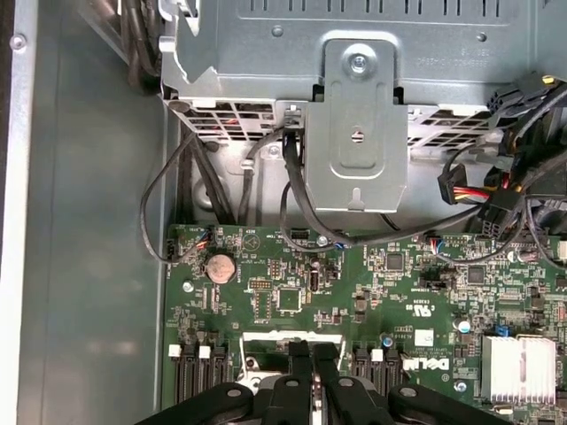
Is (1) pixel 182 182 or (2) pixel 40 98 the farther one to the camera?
(1) pixel 182 182

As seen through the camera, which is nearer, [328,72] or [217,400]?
[217,400]

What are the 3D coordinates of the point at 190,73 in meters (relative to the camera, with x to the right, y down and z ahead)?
(-0.034, -0.053, 0.128)

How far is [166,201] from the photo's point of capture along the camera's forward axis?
0.248 m

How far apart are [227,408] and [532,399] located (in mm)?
247

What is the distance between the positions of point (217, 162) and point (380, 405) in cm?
21.2

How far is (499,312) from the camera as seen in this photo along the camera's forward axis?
246mm

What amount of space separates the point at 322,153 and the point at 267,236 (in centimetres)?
9.8

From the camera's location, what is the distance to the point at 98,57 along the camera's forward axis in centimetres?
16.0

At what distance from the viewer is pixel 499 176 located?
17.8 centimetres

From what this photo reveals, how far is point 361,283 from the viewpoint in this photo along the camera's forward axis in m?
0.248

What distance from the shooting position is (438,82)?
0.170 metres

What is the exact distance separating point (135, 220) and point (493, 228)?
0.623 feet

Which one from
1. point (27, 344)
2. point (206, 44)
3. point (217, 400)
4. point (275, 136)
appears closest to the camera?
point (217, 400)

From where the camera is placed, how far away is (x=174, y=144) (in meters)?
0.250

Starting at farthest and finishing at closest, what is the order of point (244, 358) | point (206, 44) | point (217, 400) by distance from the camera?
1. point (244, 358)
2. point (206, 44)
3. point (217, 400)

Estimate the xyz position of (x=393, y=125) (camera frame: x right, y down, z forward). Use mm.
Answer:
(53, -44, 168)

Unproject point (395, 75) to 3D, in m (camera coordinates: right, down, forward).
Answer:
(0.055, -0.069, 0.170)

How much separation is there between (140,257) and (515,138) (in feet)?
0.703

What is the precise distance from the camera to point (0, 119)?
0.338 ft

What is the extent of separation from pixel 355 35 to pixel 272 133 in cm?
7.8

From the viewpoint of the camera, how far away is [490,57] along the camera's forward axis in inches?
6.65

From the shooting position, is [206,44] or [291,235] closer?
[206,44]
